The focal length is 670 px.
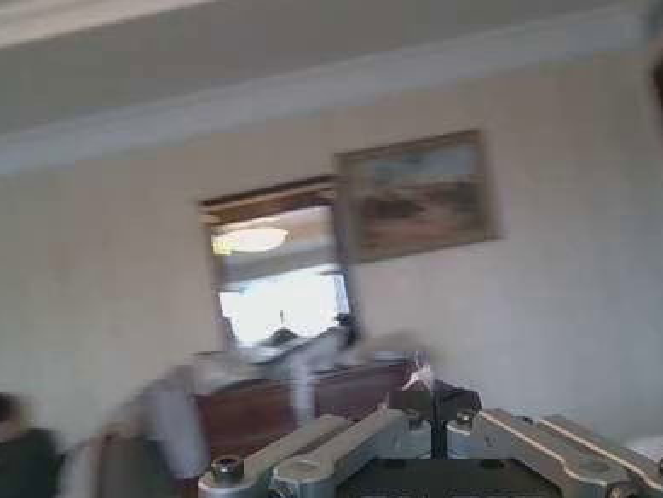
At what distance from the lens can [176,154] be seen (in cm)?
384.4

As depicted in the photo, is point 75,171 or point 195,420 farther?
point 75,171

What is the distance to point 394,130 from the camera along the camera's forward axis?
3673 millimetres

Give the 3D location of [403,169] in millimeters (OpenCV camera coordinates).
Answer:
(397, -435, 3644)

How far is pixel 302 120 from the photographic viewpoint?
148.00 inches

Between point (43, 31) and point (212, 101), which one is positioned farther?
point (212, 101)

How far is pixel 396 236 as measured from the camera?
11.854ft

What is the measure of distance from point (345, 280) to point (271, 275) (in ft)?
1.315

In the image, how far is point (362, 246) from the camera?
143.13 inches

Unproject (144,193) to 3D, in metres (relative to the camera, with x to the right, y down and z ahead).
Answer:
(-1.042, -0.311, 3.850)

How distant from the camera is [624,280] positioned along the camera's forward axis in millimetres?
3403

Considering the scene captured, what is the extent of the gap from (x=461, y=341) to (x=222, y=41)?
193.2 cm

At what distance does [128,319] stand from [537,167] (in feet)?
7.851

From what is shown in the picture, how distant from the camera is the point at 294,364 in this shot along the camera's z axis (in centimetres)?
312.7

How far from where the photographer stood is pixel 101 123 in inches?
153.42

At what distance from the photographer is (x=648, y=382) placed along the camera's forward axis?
10.910ft

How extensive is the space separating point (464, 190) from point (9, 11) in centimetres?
228.0

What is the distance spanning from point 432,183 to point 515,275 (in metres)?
0.672

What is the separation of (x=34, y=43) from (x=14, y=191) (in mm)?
1254

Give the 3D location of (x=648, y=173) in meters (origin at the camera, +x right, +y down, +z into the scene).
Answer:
(1.705, -0.409, 3.439)
